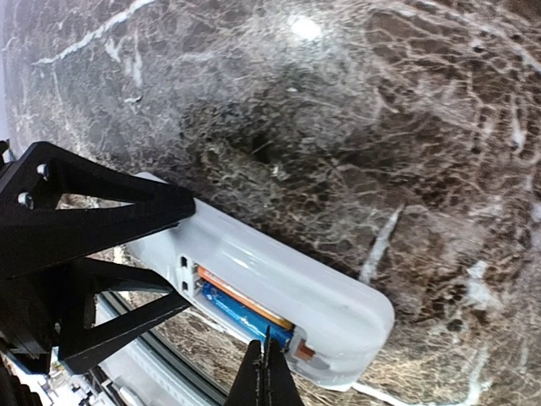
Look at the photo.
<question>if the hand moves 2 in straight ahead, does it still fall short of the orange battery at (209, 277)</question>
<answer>no</answer>
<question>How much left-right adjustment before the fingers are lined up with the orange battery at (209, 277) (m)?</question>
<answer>left: 0.021 m</answer>
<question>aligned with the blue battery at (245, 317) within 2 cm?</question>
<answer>yes</answer>
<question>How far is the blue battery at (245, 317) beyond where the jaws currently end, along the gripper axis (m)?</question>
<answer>about 0.011 m</answer>
